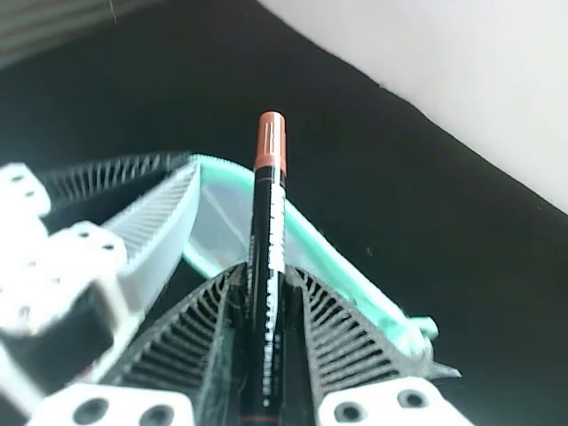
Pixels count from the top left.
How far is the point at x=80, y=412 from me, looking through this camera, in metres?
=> 0.07 m
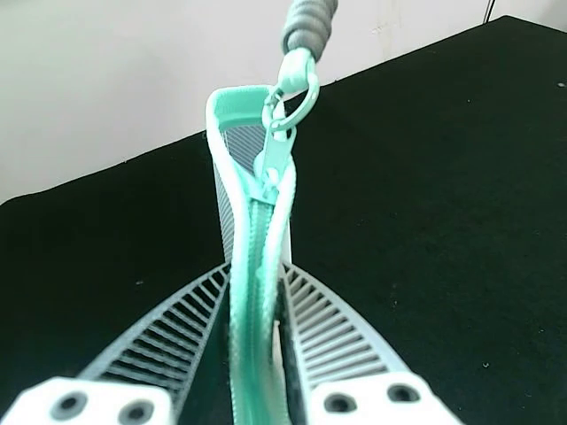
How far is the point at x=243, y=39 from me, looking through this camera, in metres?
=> 0.47 m
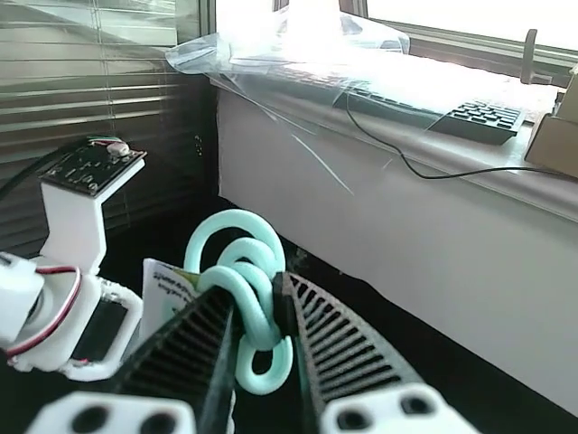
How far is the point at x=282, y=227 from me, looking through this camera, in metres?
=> 0.74 m
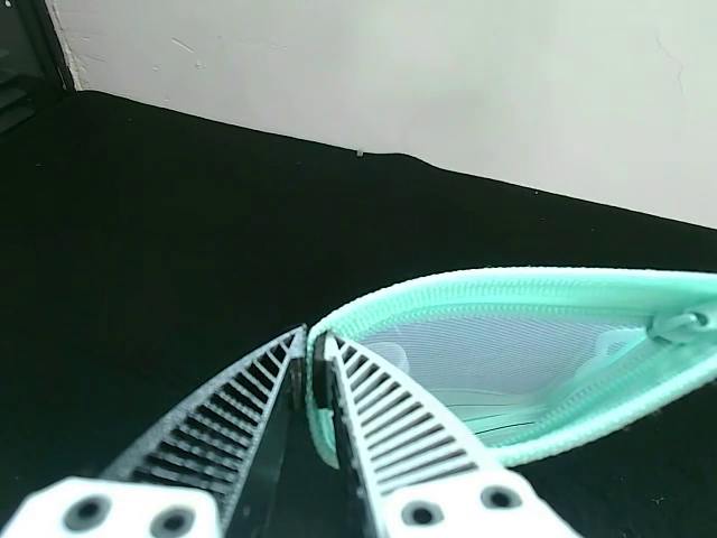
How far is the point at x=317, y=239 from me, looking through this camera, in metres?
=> 0.52 m
